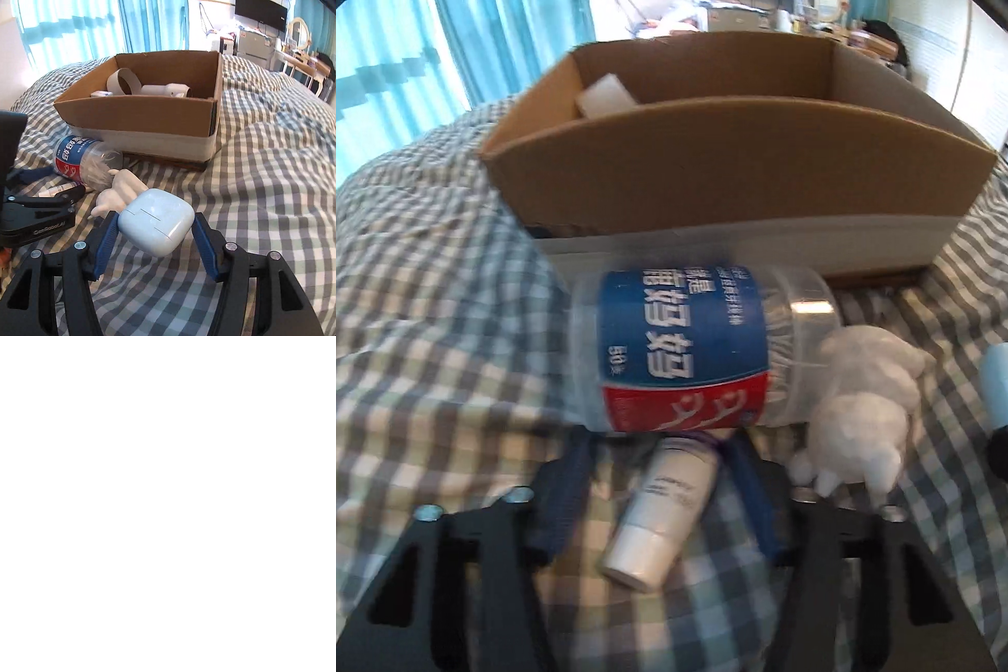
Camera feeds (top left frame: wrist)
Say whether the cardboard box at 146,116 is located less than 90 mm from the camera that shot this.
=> no
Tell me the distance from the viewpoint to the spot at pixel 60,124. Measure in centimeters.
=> The depth is 27.0 cm.
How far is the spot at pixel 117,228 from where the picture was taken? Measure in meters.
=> About 0.104 m.
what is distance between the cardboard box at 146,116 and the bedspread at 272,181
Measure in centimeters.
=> Just about 14.4 cm.
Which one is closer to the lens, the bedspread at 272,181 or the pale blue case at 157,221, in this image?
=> Looks like the pale blue case.
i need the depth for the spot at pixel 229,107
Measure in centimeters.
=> Roughly 28.8 cm.
